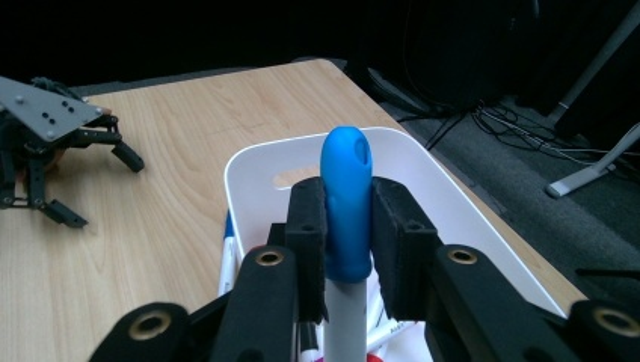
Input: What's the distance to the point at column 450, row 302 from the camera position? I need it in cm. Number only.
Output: 6.2
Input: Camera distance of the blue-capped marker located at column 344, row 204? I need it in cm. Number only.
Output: 9.7
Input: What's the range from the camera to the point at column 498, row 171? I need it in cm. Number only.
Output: 155.8
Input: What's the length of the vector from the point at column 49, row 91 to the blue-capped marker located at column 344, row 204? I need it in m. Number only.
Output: 0.348
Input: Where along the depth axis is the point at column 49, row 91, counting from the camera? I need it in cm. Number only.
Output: 30.7
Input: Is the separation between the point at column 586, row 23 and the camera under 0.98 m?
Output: no
